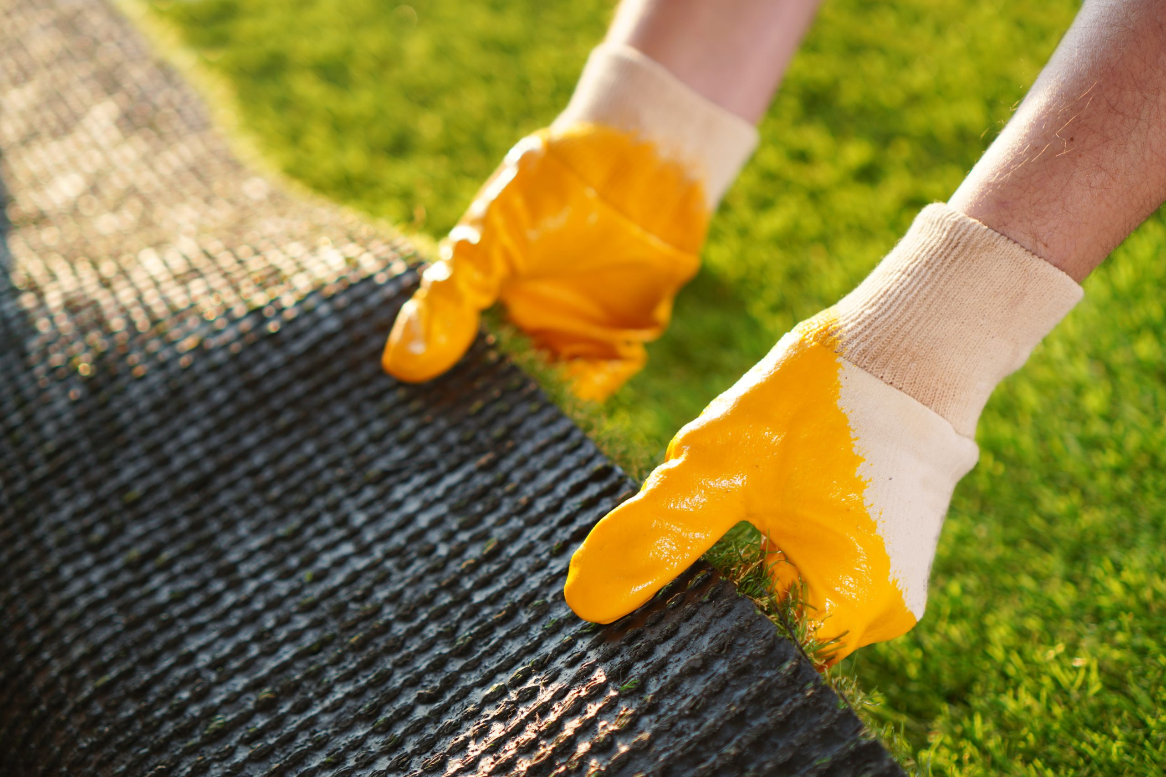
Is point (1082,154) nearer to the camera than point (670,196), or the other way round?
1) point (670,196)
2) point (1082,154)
2

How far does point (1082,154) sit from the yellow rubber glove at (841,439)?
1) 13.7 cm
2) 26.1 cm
1

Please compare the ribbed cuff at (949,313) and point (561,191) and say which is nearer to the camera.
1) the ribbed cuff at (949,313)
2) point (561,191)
1

